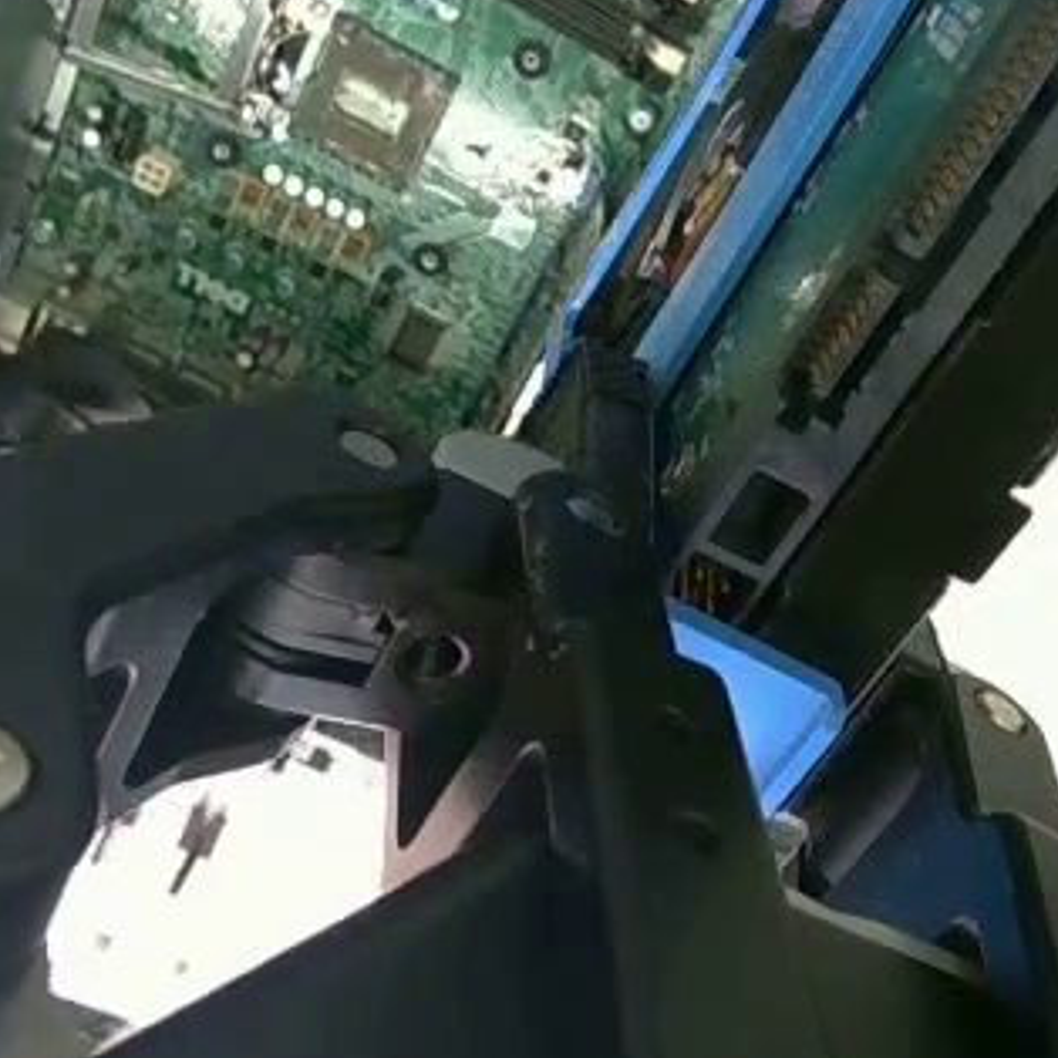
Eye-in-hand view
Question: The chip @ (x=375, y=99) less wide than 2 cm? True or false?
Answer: false

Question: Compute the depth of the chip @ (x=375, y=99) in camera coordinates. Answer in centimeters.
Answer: 42.0 cm

